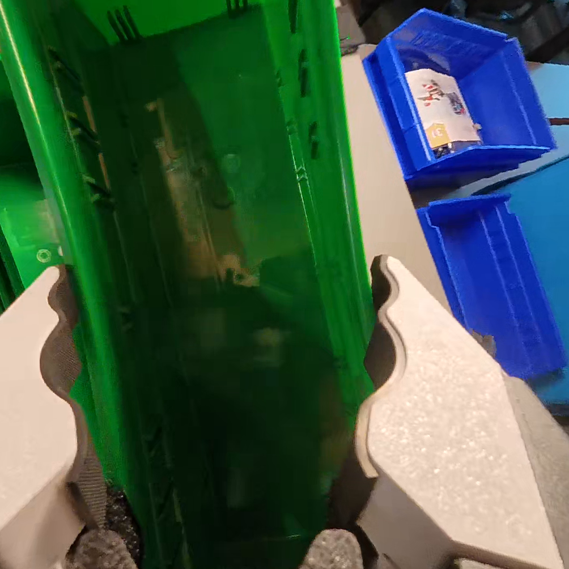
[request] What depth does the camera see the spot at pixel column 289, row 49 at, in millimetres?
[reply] around 191 millimetres
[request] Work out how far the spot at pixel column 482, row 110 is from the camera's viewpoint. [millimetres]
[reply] around 915 millimetres
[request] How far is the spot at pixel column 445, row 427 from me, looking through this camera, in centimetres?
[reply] around 8.0 centimetres
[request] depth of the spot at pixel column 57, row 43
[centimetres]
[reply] around 15.6 centimetres
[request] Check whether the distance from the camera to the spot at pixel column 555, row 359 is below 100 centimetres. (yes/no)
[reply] yes
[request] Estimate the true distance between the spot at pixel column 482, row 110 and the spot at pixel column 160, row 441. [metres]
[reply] around 0.919 metres
